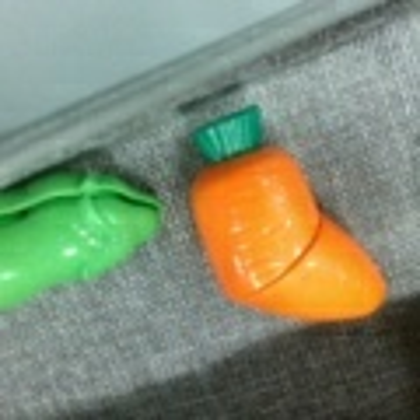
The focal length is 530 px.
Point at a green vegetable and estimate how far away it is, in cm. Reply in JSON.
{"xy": [71, 232], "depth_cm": 14.5}
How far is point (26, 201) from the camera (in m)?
0.144
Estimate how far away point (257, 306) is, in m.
0.151
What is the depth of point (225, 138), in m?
0.145
